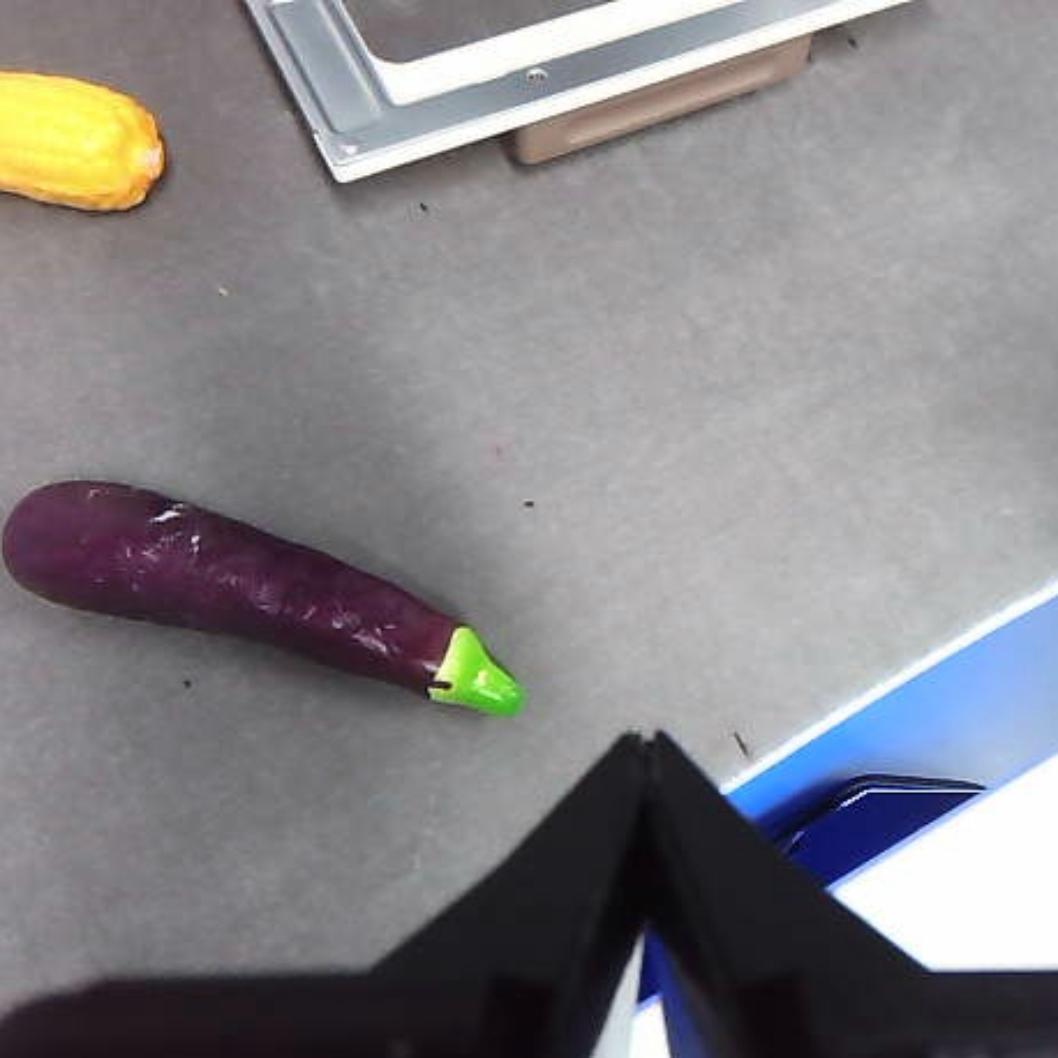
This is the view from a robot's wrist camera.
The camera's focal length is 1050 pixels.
- Which lies at the greater depth: the open door or the purple eggplant?
= open door
- how wide would u say the purple eggplant is
Answer in centimetres. Leave out the unit.
= 3.3
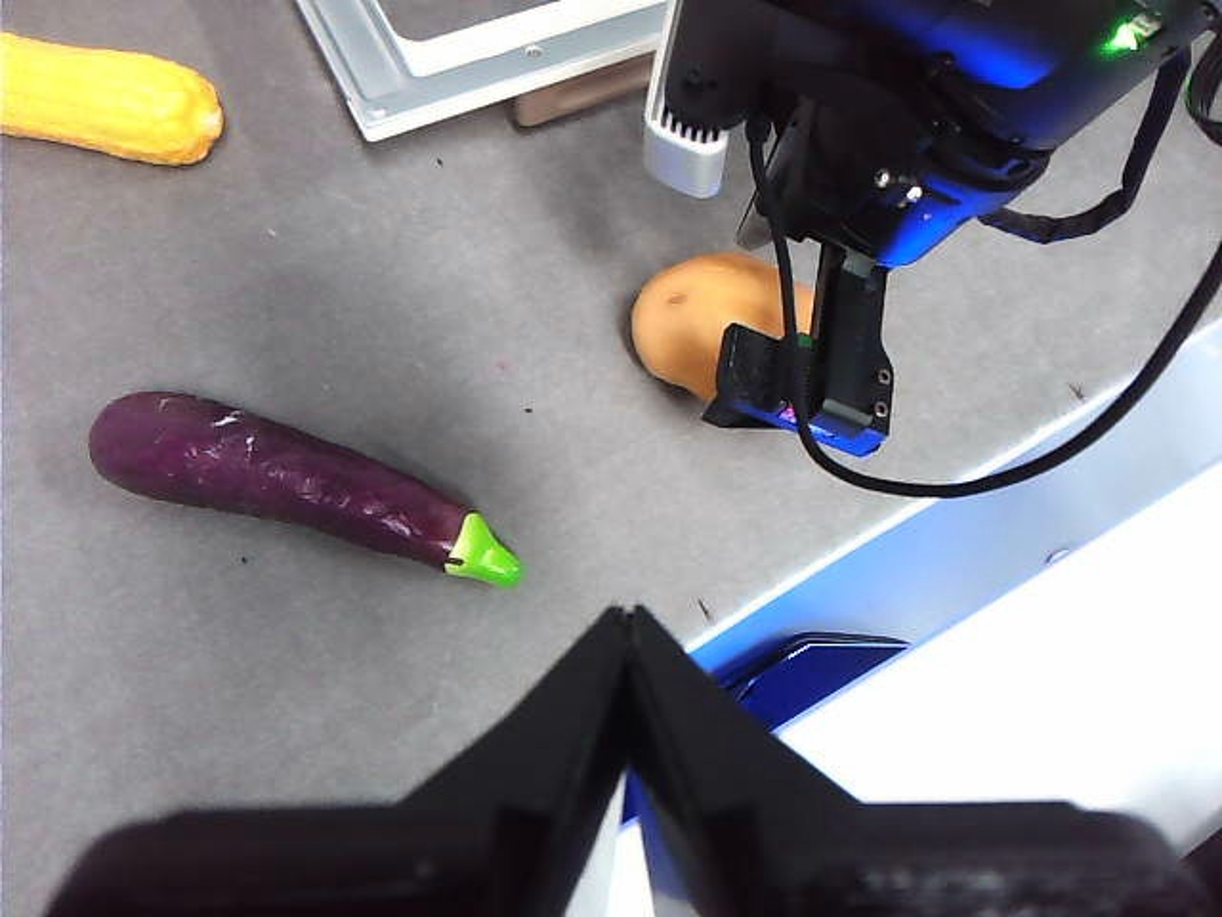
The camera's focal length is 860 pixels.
- how wide would u say the eggplant is
Answer in centimetres. Leave out the unit.
= 3.3
